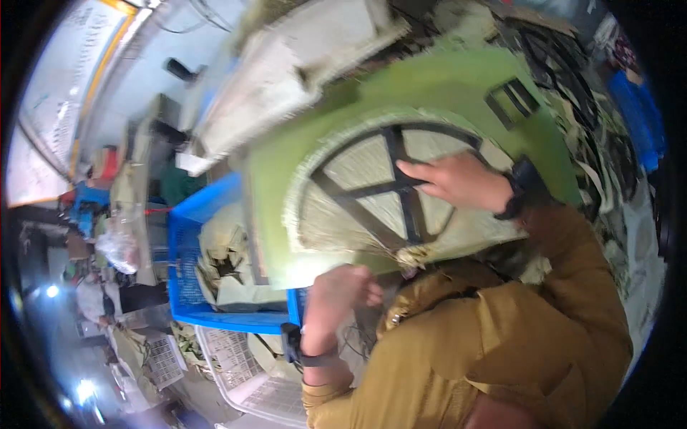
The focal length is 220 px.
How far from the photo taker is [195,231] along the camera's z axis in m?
1.052

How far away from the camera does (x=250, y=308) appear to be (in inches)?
33.13

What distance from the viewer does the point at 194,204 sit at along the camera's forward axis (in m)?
0.999

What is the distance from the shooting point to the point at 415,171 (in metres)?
0.303

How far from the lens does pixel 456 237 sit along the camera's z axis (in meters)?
0.318

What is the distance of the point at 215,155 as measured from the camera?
1.302 feet

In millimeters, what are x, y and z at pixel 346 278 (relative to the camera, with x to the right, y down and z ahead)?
(8, 90, 272)

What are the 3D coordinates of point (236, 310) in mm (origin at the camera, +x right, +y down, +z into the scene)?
(-489, 479, 861)

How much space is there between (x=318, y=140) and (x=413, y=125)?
185 millimetres

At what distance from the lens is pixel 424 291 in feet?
1.227

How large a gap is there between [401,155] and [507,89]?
0.280 m

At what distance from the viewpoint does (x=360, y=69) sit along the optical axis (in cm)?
42.6

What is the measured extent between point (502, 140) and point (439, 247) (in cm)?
23.7

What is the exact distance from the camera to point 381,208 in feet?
1.183

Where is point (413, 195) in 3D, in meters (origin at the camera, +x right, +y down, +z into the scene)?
(0.118, -0.020, 0.345)
